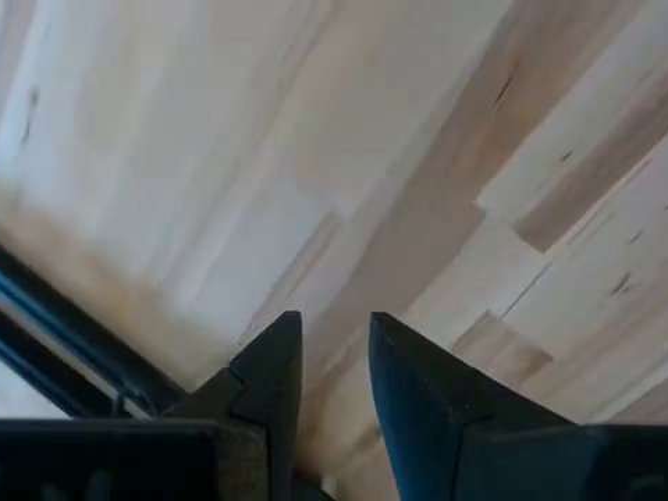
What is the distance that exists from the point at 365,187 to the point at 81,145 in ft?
0.598

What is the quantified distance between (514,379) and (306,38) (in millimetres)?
213

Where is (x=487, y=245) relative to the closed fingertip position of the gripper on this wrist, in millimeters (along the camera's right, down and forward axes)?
(77, -22, 128)

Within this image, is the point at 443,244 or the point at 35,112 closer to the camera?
the point at 443,244

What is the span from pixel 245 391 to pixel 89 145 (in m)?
0.265

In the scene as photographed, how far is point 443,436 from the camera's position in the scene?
0.220 feet

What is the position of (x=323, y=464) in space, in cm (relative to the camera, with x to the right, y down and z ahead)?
(-0.8, 14.6, 30.7)

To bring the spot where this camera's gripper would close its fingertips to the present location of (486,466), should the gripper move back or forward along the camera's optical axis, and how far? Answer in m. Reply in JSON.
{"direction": "back", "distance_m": 0.054}

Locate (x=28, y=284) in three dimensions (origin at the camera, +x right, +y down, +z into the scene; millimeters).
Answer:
(-222, 25, 309)

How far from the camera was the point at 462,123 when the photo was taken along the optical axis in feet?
0.730

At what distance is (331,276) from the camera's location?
26.3 cm

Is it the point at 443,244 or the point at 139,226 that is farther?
the point at 139,226

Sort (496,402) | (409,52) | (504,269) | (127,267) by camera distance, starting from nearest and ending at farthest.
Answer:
(496,402) < (409,52) < (504,269) < (127,267)

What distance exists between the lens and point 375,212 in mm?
245

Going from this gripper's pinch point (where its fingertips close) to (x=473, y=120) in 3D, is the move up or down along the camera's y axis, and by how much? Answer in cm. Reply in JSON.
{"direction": "up", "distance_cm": 8.2}

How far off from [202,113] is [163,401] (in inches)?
7.66

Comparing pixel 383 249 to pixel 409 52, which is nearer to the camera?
pixel 409 52

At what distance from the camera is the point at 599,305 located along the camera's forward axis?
0.770 ft

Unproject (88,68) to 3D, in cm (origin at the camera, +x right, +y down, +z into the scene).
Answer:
(-14.6, -10.8, 25.7)

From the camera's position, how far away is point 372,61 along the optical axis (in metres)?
0.223

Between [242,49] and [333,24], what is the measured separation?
0.049 metres

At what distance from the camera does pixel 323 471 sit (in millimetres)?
308

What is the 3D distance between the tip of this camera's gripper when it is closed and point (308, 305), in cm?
16.3

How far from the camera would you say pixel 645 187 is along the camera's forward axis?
0.214m

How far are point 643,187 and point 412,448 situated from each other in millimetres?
196

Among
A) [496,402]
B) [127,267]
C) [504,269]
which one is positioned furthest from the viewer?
[127,267]

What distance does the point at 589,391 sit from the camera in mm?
249
